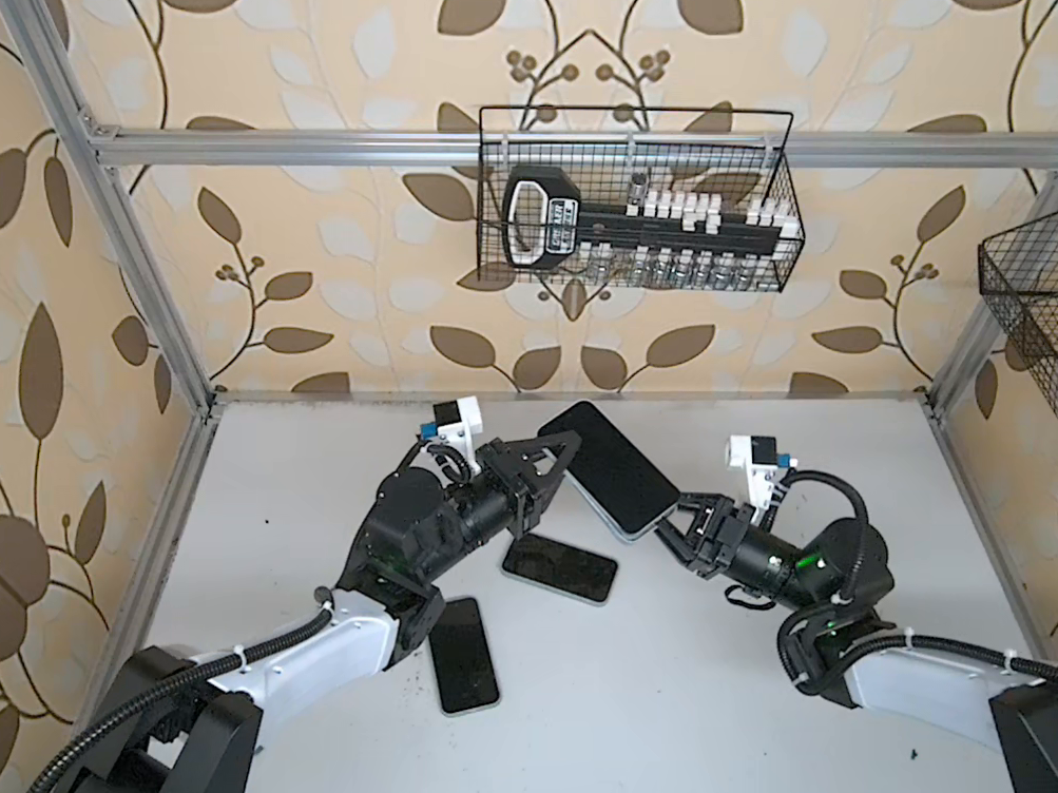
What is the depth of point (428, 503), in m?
0.630
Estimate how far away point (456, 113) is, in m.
0.917
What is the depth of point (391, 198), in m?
1.002
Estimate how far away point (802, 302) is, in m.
1.125
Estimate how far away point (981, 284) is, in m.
0.898
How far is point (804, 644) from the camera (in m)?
0.694
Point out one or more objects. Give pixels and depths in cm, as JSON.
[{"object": "left black smartphone", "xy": [460, 648], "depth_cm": 95.1}, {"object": "black socket tool set", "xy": [652, 237], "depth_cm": 85.0}, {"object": "middle black smartphone", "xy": [524, 549], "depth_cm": 104.6}]
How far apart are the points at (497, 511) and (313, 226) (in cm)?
54.9
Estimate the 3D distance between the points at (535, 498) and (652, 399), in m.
0.572
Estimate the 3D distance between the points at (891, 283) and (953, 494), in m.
0.314
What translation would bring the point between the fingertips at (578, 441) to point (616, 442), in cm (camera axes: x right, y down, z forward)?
3.7, 0.1, -0.4
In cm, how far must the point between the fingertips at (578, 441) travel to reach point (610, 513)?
8.6
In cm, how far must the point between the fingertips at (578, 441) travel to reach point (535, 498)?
8.7
